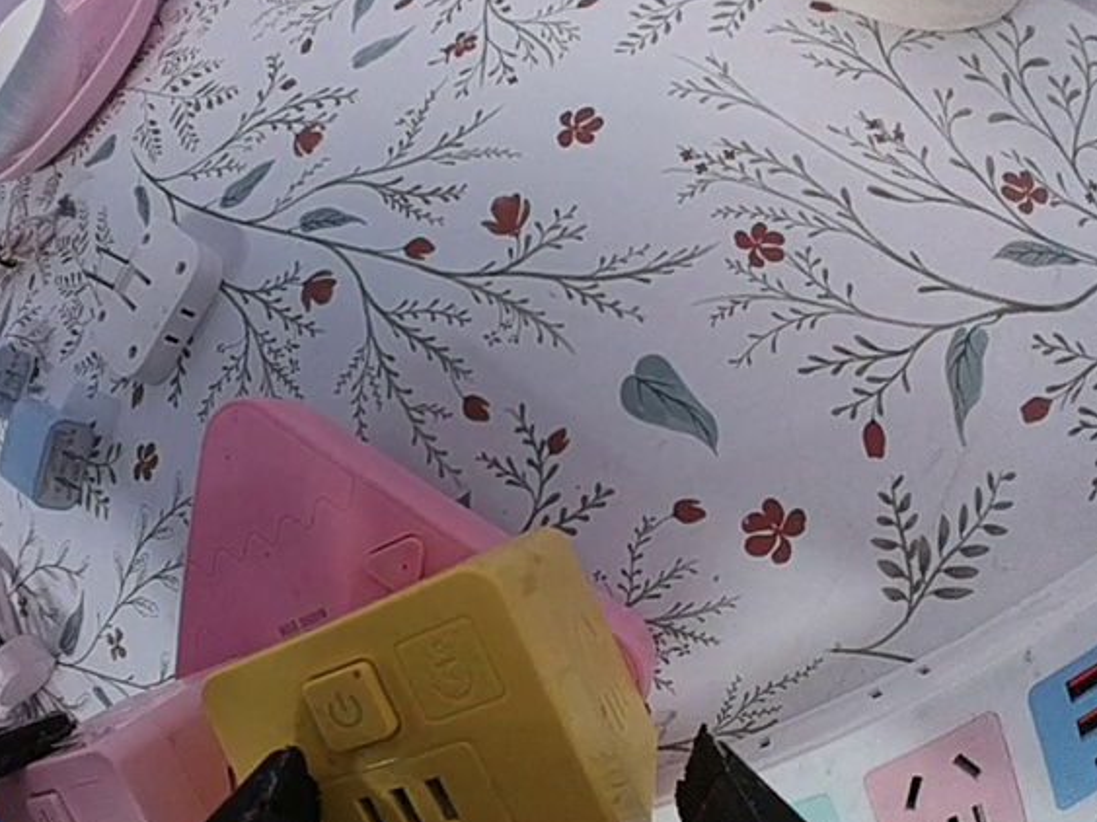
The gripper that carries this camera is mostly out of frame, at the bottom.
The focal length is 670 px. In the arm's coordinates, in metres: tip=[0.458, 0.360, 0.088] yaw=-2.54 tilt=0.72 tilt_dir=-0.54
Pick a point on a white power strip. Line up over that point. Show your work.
White power strip: at (957, 776)
Where the gripper would land: (499, 782)
Error right in the picture ≈ 0.086 m
Error up in the picture ≈ -0.019 m
Picture right, in the arm's axes = (cos(yaw), sin(yaw)) = (cos(-2.54), sin(-2.54)) = (-0.824, -0.566)
Picture up, in the arm's axes = (-sin(yaw), cos(yaw)) = (0.566, -0.824)
Move = error right · picture right + error up · picture up = 0.086 · (-0.824, -0.566) + (-0.019) · (0.566, -0.824) = (-0.082, -0.033) m
Goal = tip + move = (0.458, 0.360) + (-0.082, -0.033) = (0.376, 0.327) m
Length of the move = √((-0.082)² + (-0.033)²) = 0.088 m
Lined up already (within 0.02 m)? 0.088 ≥ 0.02, so no
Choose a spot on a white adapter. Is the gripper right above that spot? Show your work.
White adapter: at (164, 291)
Where the gripper would land: (499, 782)
Error right in the picture ≈ -0.166 m
Error up in the picture ≈ 0.145 m
Picture right, in the arm's axes = (cos(yaw), sin(yaw)) = (cos(-2.54), sin(-2.54)) = (-0.824, -0.566)
Picture up, in the arm's axes = (-sin(yaw), cos(yaw)) = (0.566, -0.824)
Move = error right · picture right + error up · picture up = -0.166 · (-0.824, -0.566) + 0.145 · (0.566, -0.824) = (0.219, -0.026) m
Goal = tip + move = (0.458, 0.360) + (0.219, -0.026) = (0.677, 0.334) m
Length of the move = √(0.219² + (-0.026)²) = 0.221 m
Lined up (within 0.02 m)? 0.221 ≥ 0.02, so no
